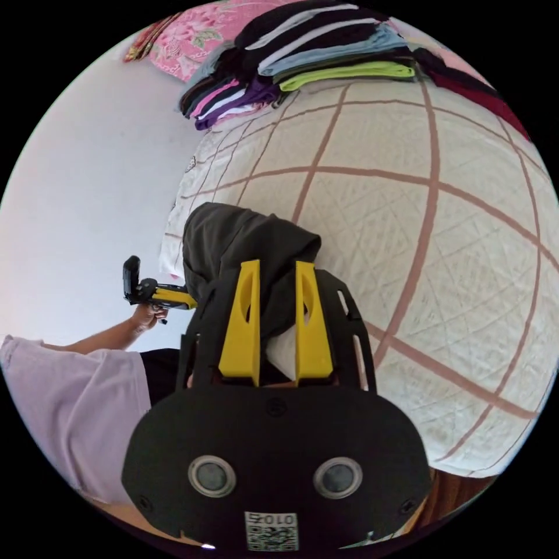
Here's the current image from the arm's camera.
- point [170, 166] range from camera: 60.3 cm
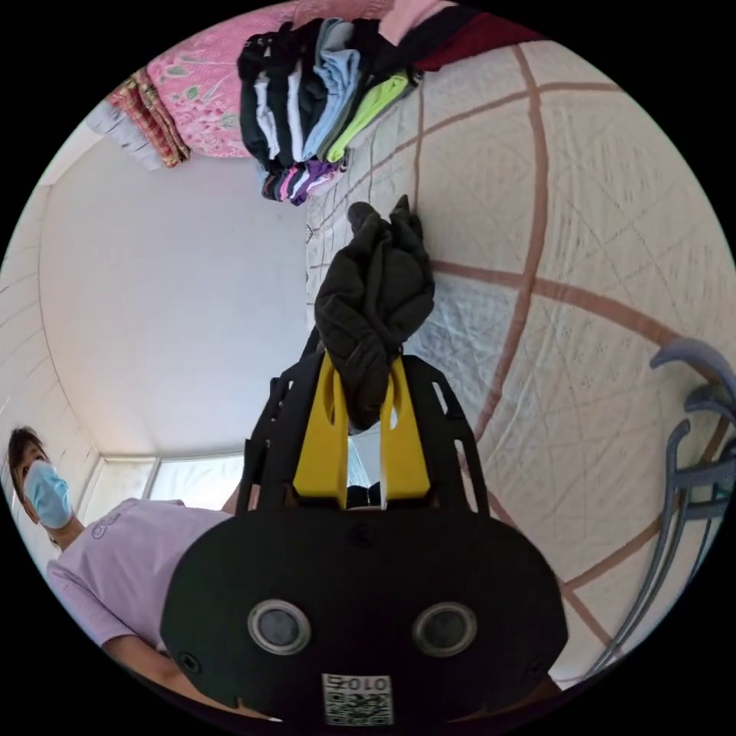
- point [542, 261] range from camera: 12.5 cm
